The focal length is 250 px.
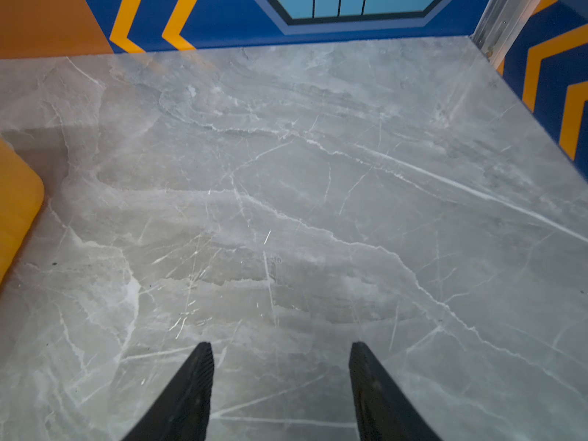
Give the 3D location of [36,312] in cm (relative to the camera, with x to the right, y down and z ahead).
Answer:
(-18.3, 6.1, 17.2)

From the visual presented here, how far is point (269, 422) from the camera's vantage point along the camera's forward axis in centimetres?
14.3

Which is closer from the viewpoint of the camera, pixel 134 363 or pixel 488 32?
pixel 134 363

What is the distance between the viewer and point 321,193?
0.221 meters

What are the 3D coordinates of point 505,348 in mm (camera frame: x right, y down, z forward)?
(132, 75, 160)

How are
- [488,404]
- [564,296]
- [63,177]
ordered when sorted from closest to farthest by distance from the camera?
[488,404], [564,296], [63,177]

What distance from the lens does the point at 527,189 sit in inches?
8.60

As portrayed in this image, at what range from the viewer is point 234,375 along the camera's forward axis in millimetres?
154

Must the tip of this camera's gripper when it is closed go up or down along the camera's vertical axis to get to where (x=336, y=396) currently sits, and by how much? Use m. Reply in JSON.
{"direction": "down", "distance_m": 0.049}

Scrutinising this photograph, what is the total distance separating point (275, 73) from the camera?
0.316 m

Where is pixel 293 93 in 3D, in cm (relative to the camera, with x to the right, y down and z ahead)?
(-0.2, -14.3, 29.4)

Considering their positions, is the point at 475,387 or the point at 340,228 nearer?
the point at 475,387

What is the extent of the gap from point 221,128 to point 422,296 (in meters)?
0.239

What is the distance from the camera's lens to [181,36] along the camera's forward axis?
1.224 ft

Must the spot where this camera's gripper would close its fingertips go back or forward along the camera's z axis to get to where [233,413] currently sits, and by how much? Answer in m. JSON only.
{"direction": "forward", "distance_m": 0.050}

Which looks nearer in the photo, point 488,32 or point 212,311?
point 212,311

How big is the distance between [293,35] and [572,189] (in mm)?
376

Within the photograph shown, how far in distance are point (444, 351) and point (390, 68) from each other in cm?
30.1

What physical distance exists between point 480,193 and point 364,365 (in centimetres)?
20.3

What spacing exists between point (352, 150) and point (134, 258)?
21.2 cm

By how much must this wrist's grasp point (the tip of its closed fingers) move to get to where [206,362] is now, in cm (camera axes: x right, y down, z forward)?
(-2.5, -0.6, -1.6)

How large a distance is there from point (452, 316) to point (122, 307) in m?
0.227

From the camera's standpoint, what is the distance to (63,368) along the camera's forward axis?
155 mm

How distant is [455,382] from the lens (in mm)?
151

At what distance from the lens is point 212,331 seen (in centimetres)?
16.6

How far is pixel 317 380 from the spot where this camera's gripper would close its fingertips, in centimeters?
7.3

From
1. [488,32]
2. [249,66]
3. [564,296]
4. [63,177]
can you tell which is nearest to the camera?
[564,296]
